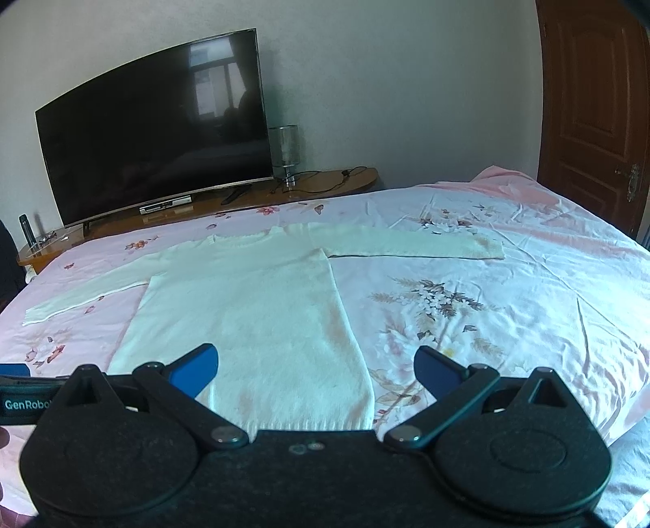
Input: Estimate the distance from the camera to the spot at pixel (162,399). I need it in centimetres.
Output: 6.7 cm
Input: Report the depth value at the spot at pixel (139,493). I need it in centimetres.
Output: 3.4 cm
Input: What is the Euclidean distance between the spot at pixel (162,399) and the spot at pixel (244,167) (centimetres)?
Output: 129.0 cm
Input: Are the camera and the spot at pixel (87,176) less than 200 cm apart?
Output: yes
